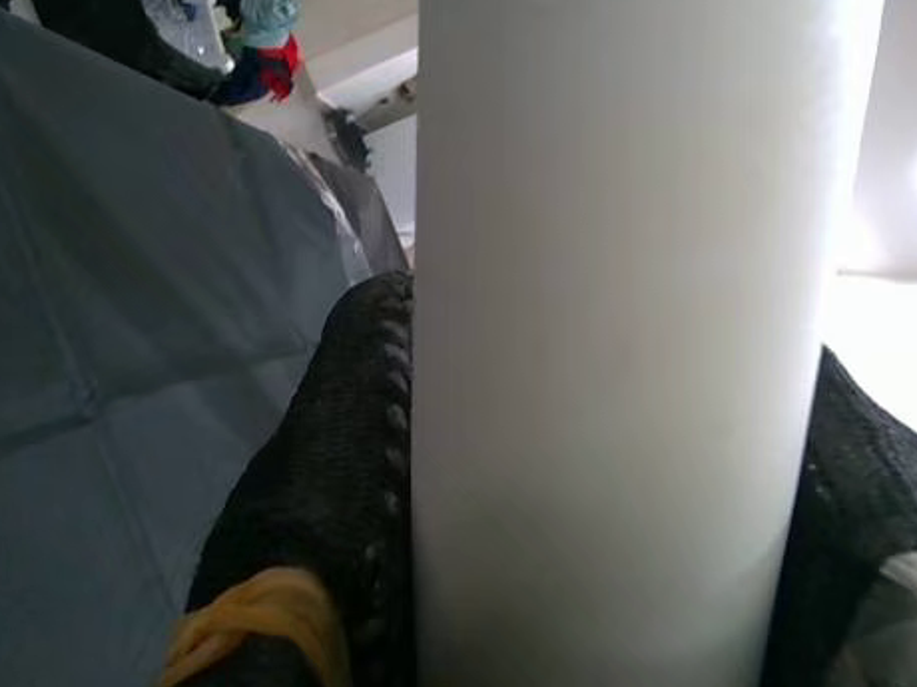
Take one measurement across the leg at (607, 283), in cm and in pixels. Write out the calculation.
True size: about 2.9 cm
Endpoints: (417, 281), (823, 286)
Size in pixels = sqrt((823 - 417)^2 + (286 - 281)^2) = 406 px
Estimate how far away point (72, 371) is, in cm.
23.2
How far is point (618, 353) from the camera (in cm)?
5.3
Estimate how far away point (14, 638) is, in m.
0.179
